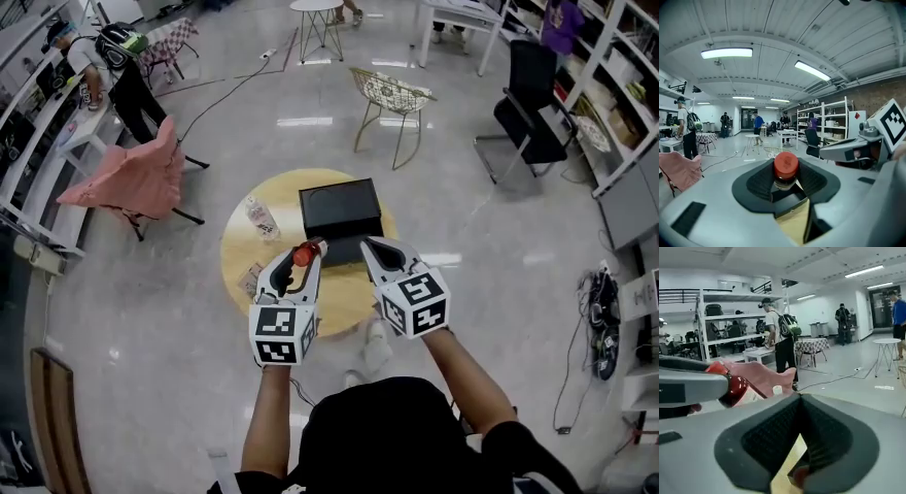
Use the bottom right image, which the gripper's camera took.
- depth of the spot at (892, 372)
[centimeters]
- 216.0 cm
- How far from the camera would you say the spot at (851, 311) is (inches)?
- 178.5 in
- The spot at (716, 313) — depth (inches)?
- 89.9 in
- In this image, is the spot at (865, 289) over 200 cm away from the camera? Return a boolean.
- true
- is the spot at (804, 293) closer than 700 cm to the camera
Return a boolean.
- true
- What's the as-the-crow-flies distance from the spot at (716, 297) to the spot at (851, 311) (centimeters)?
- 471.4 cm
